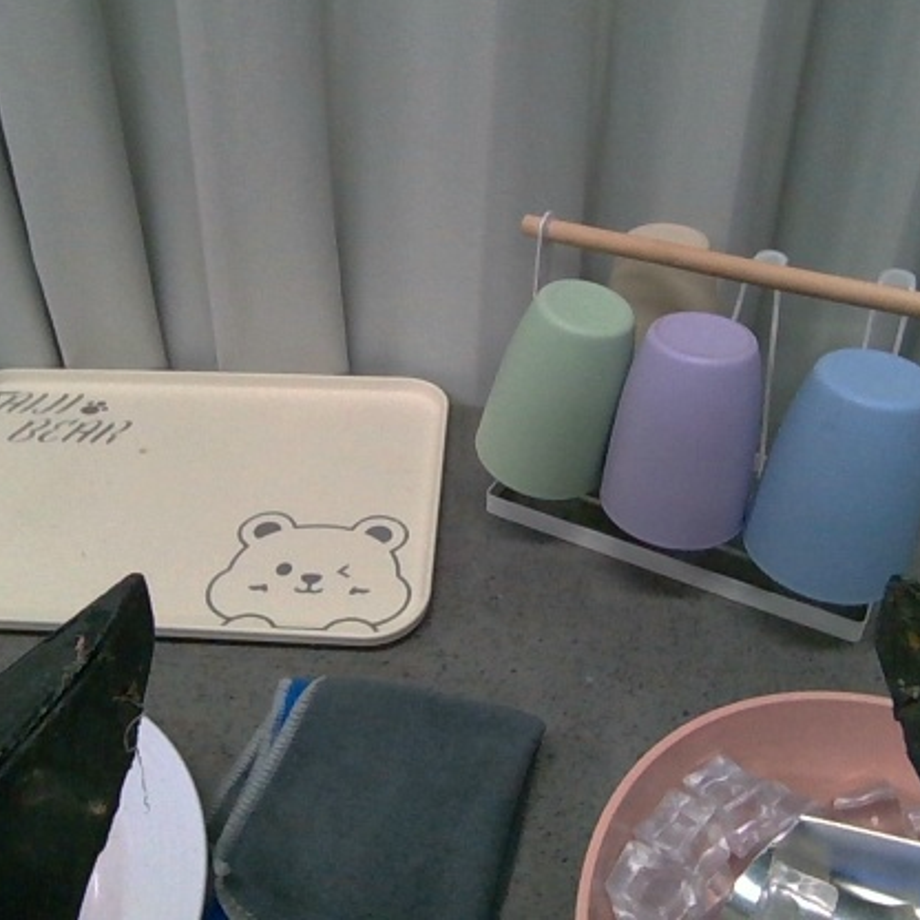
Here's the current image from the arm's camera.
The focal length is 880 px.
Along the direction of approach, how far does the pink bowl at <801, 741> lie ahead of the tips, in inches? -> about 5.5 in
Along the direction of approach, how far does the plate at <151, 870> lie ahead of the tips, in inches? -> about 5.0 in
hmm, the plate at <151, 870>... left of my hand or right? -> left
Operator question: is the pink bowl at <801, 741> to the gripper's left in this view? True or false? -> false
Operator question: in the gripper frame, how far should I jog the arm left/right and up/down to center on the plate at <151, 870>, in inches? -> left 4.5 in and down 10.2 in
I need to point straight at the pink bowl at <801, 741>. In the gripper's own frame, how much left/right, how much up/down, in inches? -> right 5.1 in and down 7.8 in
